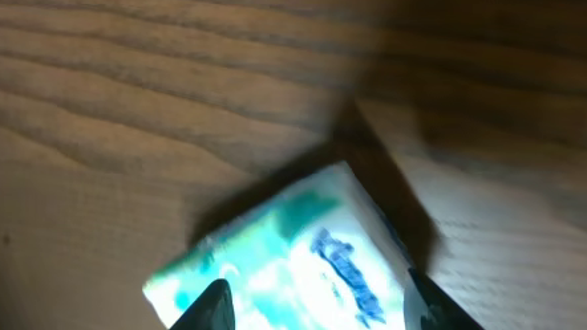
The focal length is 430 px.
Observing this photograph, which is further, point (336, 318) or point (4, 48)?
point (4, 48)

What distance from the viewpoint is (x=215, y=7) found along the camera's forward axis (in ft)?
0.453

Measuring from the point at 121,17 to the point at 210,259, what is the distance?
9.0 cm

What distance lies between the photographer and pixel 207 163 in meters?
0.153

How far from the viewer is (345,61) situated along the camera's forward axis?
0.421 feet

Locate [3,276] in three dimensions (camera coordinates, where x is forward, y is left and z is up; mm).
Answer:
(204, 134, -52)

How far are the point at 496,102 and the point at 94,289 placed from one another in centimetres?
17.1

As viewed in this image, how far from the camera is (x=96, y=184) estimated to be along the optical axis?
17.2 centimetres

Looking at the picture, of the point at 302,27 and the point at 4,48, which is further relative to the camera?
the point at 4,48

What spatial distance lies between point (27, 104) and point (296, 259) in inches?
5.20

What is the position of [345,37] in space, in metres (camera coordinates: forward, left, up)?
(0.127, -0.016, 0.038)

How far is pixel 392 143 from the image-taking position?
0.424 feet

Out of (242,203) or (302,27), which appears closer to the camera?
(302,27)

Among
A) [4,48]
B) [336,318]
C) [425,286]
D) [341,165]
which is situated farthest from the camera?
[4,48]

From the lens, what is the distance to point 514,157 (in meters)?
0.119

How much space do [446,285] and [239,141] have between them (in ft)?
0.267

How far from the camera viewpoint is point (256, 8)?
0.134 metres

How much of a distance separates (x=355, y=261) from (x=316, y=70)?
58mm

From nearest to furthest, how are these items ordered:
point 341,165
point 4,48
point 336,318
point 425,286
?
point 425,286, point 336,318, point 341,165, point 4,48

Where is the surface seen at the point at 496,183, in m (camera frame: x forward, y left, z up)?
(0.122, -0.058, -0.005)

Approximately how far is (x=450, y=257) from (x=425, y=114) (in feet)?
0.148

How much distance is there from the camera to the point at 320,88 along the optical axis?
133 millimetres

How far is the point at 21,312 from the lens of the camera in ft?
0.673
